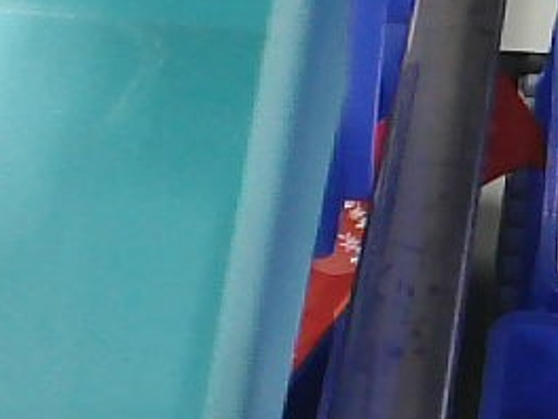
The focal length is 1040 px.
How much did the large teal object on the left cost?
Can't tell from the photo
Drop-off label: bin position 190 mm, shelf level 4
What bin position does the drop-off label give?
190 mm
Could you estimate how far the point at (404, 409) is from the camera?
13 inches.
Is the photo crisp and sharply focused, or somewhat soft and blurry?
Somewhat soft and blurry
i need the depth for the grey steel post at pixel (438, 212)
14 inches.
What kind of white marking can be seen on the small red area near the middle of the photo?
Snowflake-like shapes
